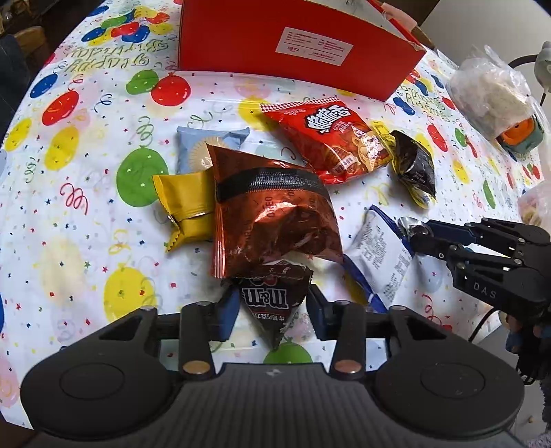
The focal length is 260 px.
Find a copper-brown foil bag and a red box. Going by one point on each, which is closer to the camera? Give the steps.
Copper-brown foil bag: at (272, 209), depth ≈ 13.6 cm
Red box: at (236, 36), depth ≈ 20.4 cm
Compare the depths: 13.6 < 20.4
Closer: copper-brown foil bag
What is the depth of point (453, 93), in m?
0.43
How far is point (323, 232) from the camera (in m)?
0.15
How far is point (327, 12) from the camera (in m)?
0.18
